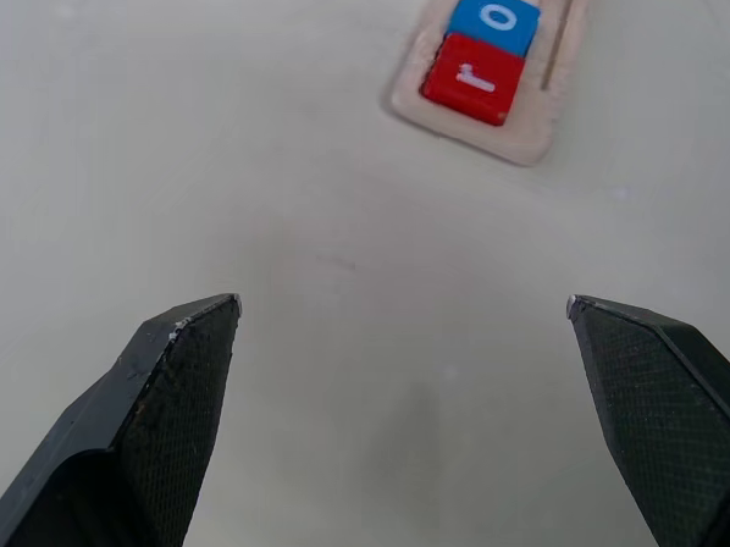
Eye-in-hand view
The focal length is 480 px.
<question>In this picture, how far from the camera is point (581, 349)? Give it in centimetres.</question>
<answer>9.9 centimeters</answer>
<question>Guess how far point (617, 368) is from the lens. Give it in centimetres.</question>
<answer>8.5 centimeters</answer>
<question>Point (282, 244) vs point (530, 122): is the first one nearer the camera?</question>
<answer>yep</answer>
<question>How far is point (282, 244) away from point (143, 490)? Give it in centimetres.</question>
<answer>9.5 centimeters</answer>
